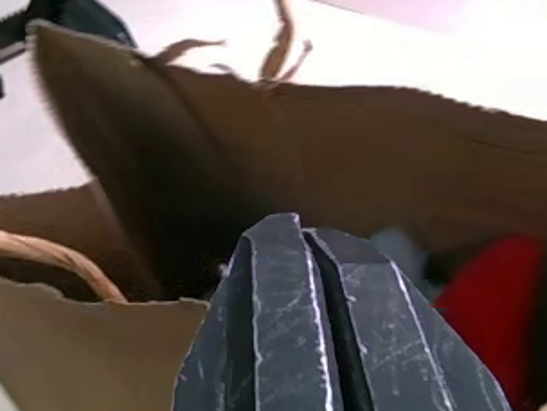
Between the surface at [249, 402] and the surface at [436, 103], which is further from where the shot was taken?
The surface at [436, 103] is the farther one.
I'd like the distance from the camera to the surface at [87, 89].
The surface at [87, 89] sits about 16.5 cm away.
What is the range offset of the surface at [477, 58] behind the surface at [367, 255]?
26.5 cm behind.
What distance separates the surface at [317, 294] from the surface at [436, 103]?
Around 8.6 cm, point to point.
